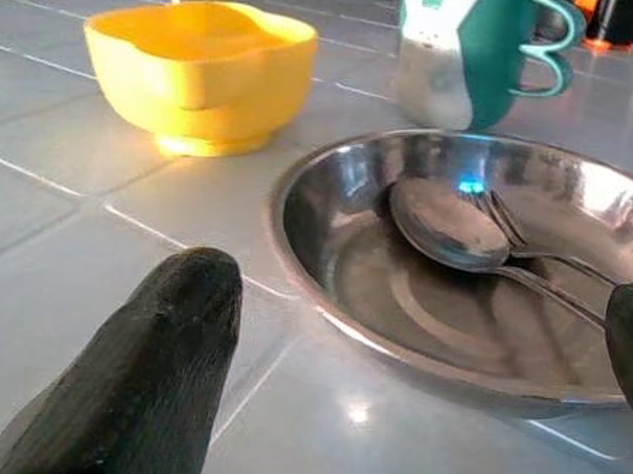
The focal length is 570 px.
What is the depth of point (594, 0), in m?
0.64
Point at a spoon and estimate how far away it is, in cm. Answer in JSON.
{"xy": [447, 229], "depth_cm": 22.7}
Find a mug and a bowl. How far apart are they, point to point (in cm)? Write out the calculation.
Mug: pixel (472, 6), depth ≈ 29.6 cm
Bowl: pixel (208, 76), depth ≈ 22.9 cm
Difference in the image plane ≈ 12.9 cm
Depth difference = 29.6 - 22.9 = 6.7 cm
Total distance = √(difference in the image plane² + depth difference²) = √(12.9² + 6.7²) = 14.5 cm
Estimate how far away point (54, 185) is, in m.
0.25
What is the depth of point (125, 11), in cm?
29.2
